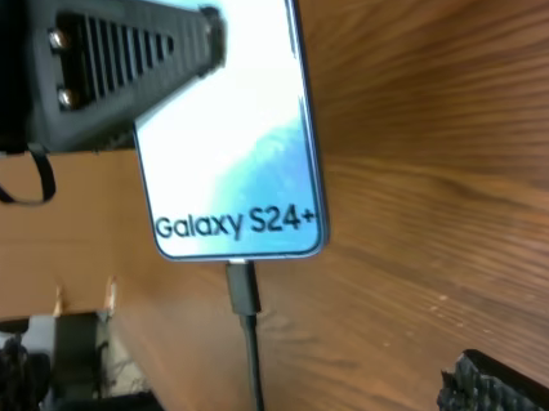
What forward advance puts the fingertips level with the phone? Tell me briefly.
Roughly 7.4 centimetres.
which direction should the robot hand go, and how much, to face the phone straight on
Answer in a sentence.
Translate 1.0 centimetres to the left and 3.4 centimetres up.
